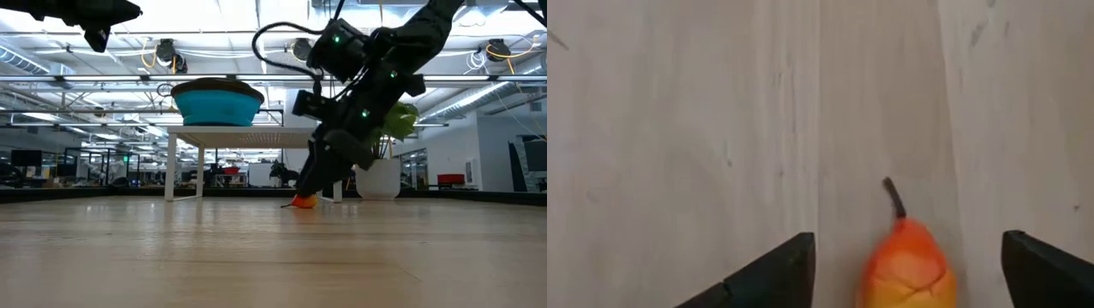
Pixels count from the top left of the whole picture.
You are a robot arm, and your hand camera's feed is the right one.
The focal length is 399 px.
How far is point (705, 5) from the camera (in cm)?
13.5
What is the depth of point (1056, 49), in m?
0.161
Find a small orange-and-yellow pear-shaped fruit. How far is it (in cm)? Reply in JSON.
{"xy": [904, 287], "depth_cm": 9.9}
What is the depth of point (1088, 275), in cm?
7.6
